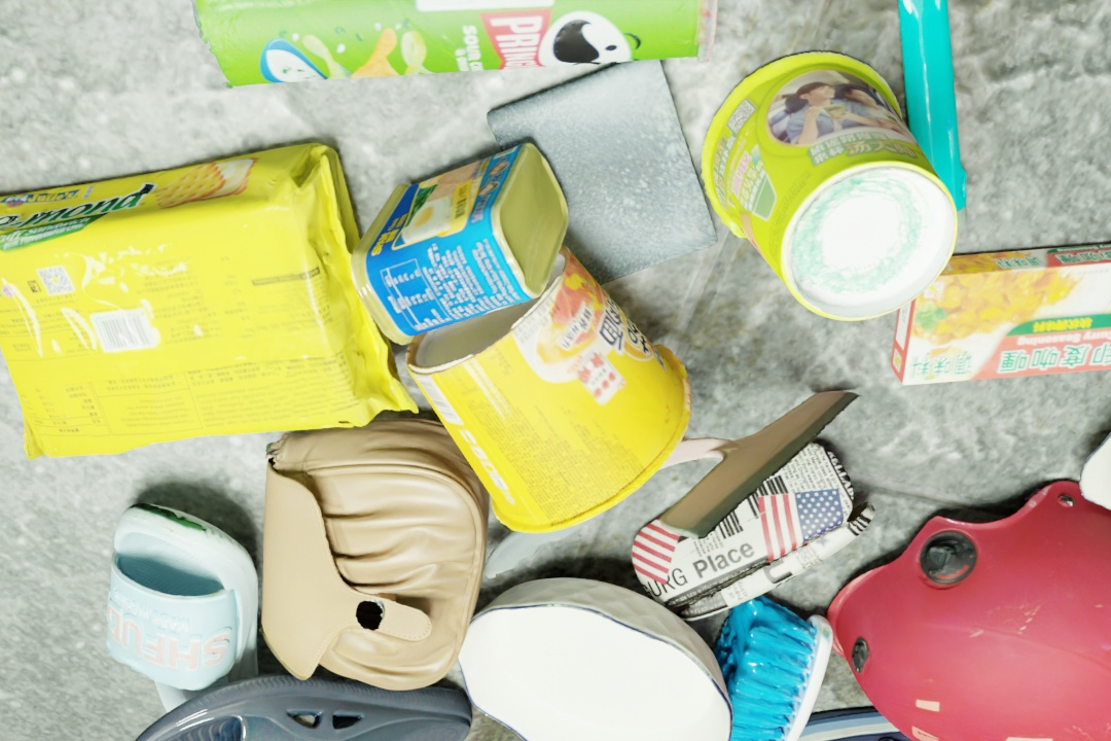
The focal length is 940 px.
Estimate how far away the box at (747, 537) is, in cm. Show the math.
Edges: (645, 588), (852, 487)
True span ≈ 16.1 cm
Apparent span = √((852 − 645)² + (588 − 487)²) = 230 px
Depth = focal length × true span ÷ apparent span = 940 × 16.1 ÷ 230 = 65.8 cm
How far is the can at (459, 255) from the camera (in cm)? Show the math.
Edges: (353, 281), (567, 206)
True span ≈ 11.7 cm
Apparent span = √((567 − 353)² + (281 − 206)²) = 227 px
Depth = focal length × true span ÷ apparent span = 940 × 11.7 ÷ 227 = 48.4 cm
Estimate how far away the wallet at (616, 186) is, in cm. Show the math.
Edges: (569, 80), (638, 271)
True span ≈ 11.3 cm
Apparent span = √((638 − 569)² + (271 − 80)²) = 203 px
Depth = focal length × true span ÷ apparent span = 940 × 11.3 ÷ 203 = 52.3 cm
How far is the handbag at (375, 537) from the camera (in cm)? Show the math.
Edges: (388, 417), (388, 689)
True span ≈ 18.0 cm
Apparent span = 689 − 417 = 272 px
Depth = focal length × true span ÷ apparent span = 940 × 18.0 ÷ 272 = 62.2 cm
